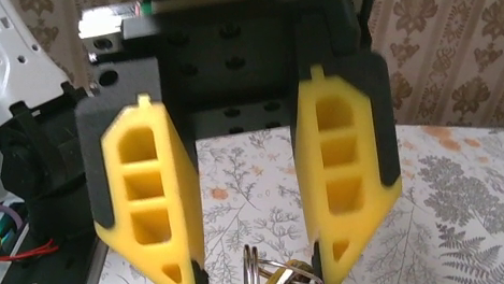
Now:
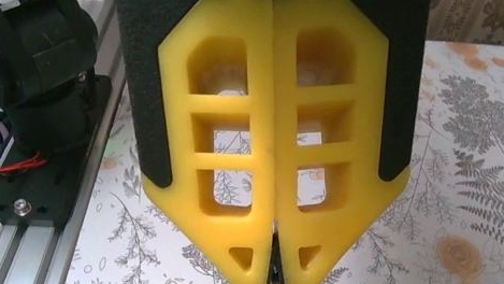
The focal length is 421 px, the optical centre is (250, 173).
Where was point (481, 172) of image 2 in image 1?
[464, 243]
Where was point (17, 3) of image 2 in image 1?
[43, 107]
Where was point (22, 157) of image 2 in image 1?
[35, 244]
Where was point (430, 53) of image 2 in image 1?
[407, 136]
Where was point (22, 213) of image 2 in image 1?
out of view
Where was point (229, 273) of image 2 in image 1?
moved
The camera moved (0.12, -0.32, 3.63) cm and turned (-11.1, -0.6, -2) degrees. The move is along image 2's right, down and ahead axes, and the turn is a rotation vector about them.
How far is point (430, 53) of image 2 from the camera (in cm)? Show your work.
Match in image 1: (407, 136)
Lens distortion: small
With the camera's turn undone = (407, 136) rotated by (11.1, 0.6, 2) degrees = (420, 57)
Disparity in x = 420 - 430 = -10 px
Pixels from centre = 420 - 250 = 170 px
Depth = (focal length * move right - pixels from centre * move ahead) / disparity = (421 * 0.12 - 170 * 3.63) / (-10) = (50.52 - 617.1) / (-10) = -566.58 / (-10) = 56.7 cm
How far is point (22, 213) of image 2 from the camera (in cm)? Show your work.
Match in image 1: out of view, so can't triangulate
Depth: about 34.1 cm
